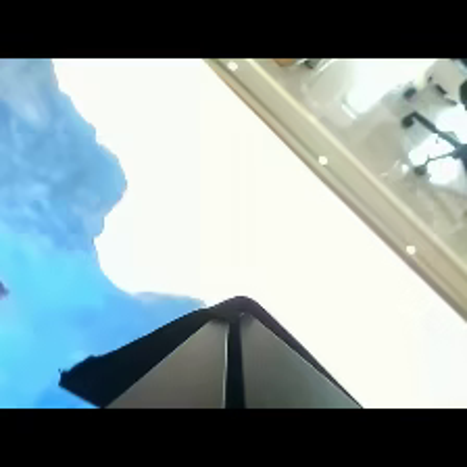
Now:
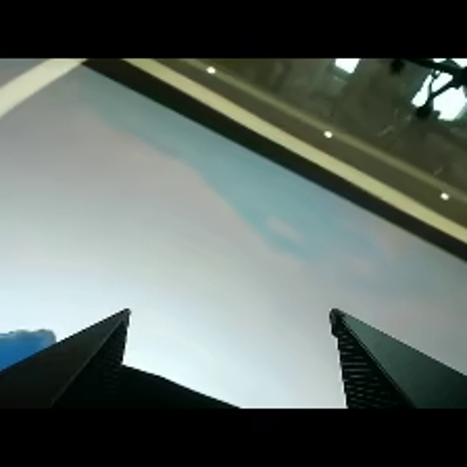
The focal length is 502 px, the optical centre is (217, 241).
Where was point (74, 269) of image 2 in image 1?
[195, 229]
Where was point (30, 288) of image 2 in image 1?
[166, 233]
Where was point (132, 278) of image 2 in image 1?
[233, 248]
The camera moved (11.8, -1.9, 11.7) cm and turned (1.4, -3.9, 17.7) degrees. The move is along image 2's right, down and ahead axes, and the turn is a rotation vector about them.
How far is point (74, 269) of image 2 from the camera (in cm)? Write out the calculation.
Same point in image 1: (195, 229)
Lens distortion: small
Without the rotation = (195, 229) rotated by (-1.4, 3.9, -17.7) degrees = (228, 243)
Shift in x = 228 - 74 = 154 px
Pixels from centre = 228 - 217 = 11 px
Depth = (focal length × move right - pixels from centre × move ahead) / shift = (502 × 11.8 - 11 × 11.7) / 154 = (5923.6 - 128.7) / 154 = 5794.9 / 154 = 37.6 cm
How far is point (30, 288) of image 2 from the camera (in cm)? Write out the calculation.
Same point in image 1: (166, 233)
Lens distortion: small
Without the rotation = (166, 233) rotated by (-1.4, 3.9, -17.7) degrees = (202, 256)
Shift in x = 202 - 30 = 172 px
Pixels from centre = 202 - 217 = -15 px
Depth = (focal length × move right - pixels from centre × move ahead) / shift = (502 × 11.8 - (-15) × 11.7) / 172 = (5923.6 - (-175.5)) / 172 = 6099.1 / 172 = 35.5 cm
